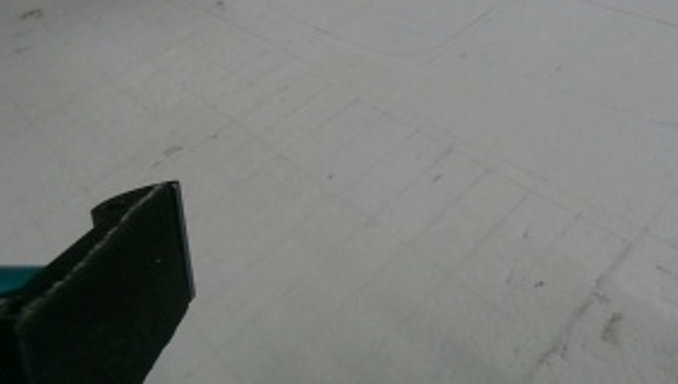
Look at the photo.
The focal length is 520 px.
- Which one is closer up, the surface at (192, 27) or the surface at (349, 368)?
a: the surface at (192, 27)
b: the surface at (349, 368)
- b: the surface at (349, 368)
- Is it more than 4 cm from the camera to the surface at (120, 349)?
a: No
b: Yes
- b: Yes
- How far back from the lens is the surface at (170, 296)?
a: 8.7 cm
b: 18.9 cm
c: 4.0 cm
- a: 8.7 cm
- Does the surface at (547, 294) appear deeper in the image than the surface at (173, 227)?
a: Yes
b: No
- a: Yes
